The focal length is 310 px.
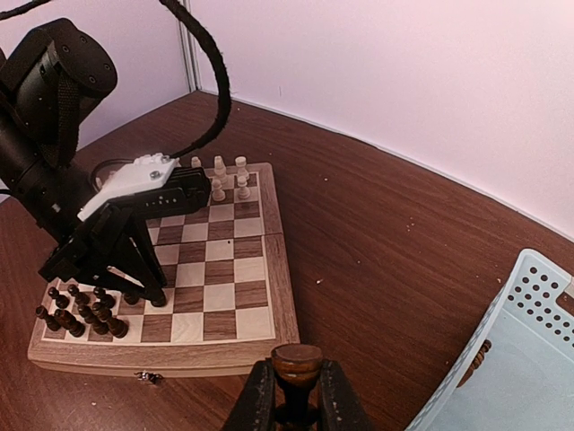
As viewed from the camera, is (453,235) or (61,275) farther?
(453,235)

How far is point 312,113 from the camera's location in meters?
0.605

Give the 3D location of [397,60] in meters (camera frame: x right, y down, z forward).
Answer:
(0.173, -0.246, 0.431)

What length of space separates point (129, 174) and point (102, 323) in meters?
0.156

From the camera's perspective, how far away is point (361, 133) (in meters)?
0.558

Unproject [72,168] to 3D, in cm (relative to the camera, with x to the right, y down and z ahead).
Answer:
(-16.4, -3.3, 18.6)

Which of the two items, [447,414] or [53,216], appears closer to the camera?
[53,216]

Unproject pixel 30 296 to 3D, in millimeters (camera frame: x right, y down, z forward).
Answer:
(-340, 110, 286)

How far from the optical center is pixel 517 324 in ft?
0.844

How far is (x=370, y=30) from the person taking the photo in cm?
42.9

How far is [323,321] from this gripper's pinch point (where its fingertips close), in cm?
20.2

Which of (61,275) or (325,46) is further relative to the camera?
(325,46)

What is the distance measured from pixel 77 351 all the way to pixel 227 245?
19.7 centimetres

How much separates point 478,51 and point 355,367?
43.9 centimetres

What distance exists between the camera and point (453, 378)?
161 mm

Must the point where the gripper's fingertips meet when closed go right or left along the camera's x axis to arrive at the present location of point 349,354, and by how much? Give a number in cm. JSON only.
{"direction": "right", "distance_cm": 5.2}

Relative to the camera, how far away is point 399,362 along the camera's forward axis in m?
0.249

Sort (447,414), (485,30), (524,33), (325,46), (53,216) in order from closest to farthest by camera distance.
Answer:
(53,216) < (447,414) < (524,33) < (485,30) < (325,46)

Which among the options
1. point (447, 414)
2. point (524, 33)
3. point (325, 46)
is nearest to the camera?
point (447, 414)

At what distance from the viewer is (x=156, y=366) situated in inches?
8.78

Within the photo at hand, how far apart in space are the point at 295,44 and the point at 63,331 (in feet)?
1.948

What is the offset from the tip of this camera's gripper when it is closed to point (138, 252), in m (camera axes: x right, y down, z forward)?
(-0.123, -0.023, 0.128)

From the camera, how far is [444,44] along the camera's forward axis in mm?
368

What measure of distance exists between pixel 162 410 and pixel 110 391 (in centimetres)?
5.8

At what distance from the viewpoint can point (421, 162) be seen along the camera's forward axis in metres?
0.508

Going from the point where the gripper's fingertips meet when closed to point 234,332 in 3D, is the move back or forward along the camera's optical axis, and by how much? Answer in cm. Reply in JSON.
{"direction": "forward", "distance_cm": 15.9}

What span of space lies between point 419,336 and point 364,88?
415 millimetres
